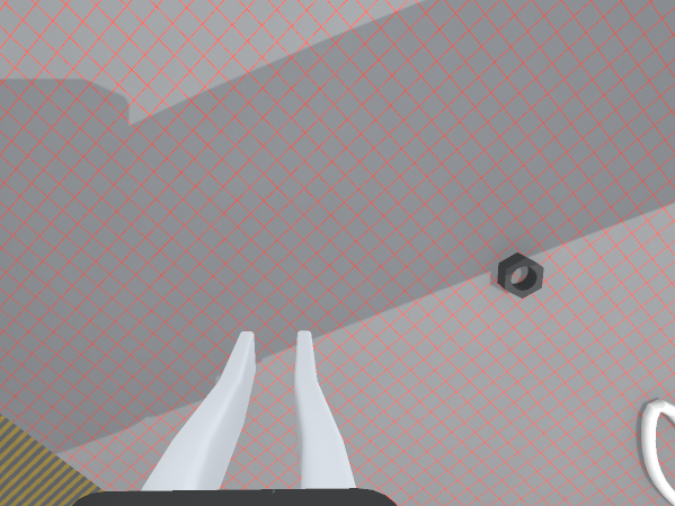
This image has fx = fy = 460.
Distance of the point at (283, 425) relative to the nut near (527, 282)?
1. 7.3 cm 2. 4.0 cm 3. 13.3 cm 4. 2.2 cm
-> 3. 13.3 cm
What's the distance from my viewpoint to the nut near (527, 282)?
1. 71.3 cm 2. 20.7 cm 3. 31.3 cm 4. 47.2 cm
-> 2. 20.7 cm
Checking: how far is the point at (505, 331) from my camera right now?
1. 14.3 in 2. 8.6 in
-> 2. 8.6 in
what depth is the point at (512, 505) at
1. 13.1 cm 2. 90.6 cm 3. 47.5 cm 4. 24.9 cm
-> 4. 24.9 cm
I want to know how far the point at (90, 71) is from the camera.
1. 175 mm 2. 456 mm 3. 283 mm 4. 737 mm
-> 1. 175 mm
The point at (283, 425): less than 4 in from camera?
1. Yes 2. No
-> 2. No
